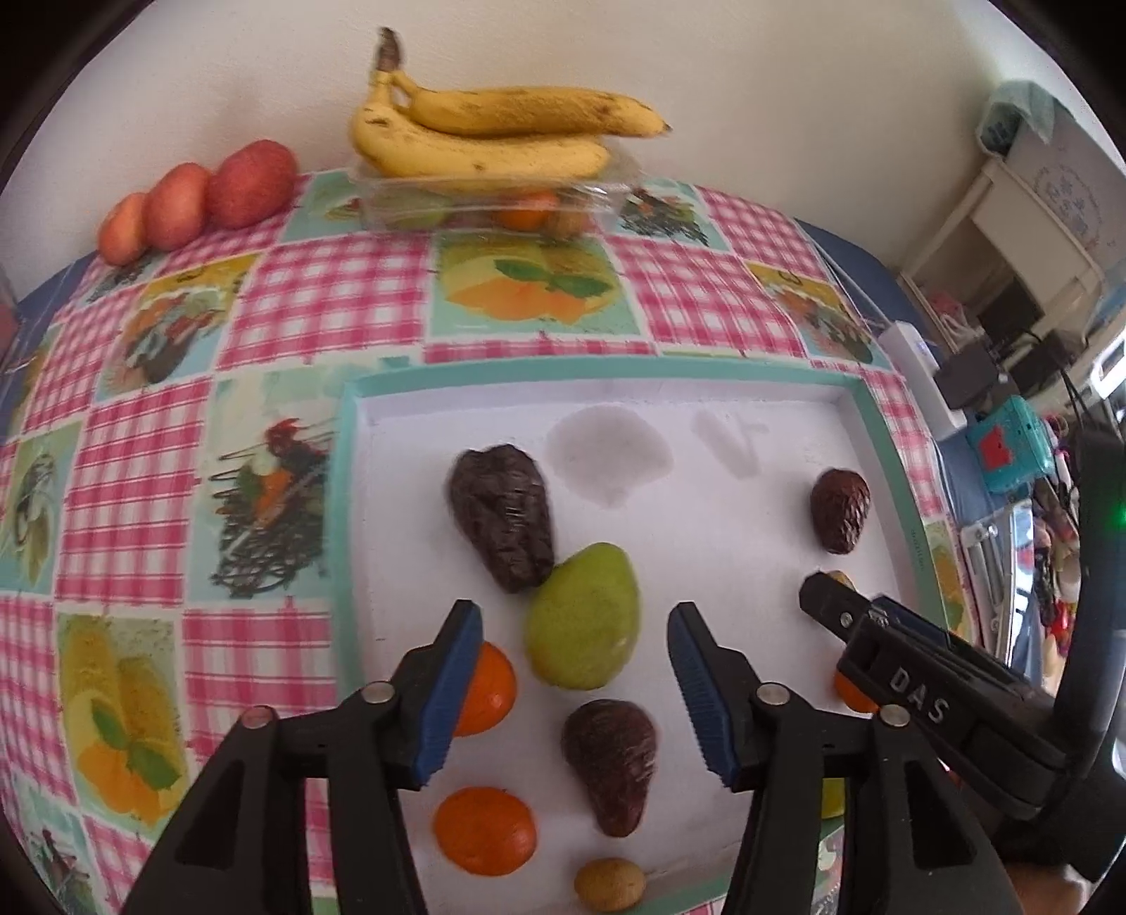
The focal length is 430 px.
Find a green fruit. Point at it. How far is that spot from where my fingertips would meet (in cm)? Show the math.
Where the fingertips would meet: pixel (569, 608), depth ≈ 13.1 cm
Green fruit: pixel (583, 626), depth ≈ 13.3 cm
Ahead = object depth - fingertip depth = 13.3 - 13.1 = 0.2 cm
Right of the fingertips ≈ 0.5 cm
Down from the fingertips ≈ 0.7 cm
Distance = √(ahead² + right² + down²) = √(0.2² + 0.5² + 0.7²) = 0.9 cm
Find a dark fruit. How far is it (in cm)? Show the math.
Pixel: (503, 515)
Edge pixels: (487, 447), (515, 593)
Size in the image = √((515 - 487)² + (593 - 447)²) = 149 px
Actual size ≈ 5.3 cm
Distance from the camera = focal length · actual size / size in the image = 430 · 5.3 / 149 = 15.3 cm
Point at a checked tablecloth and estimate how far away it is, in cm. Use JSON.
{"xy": [310, 295], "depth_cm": 19.8}
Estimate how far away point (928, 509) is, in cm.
24.5
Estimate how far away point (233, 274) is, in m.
0.196
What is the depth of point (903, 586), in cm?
20.3
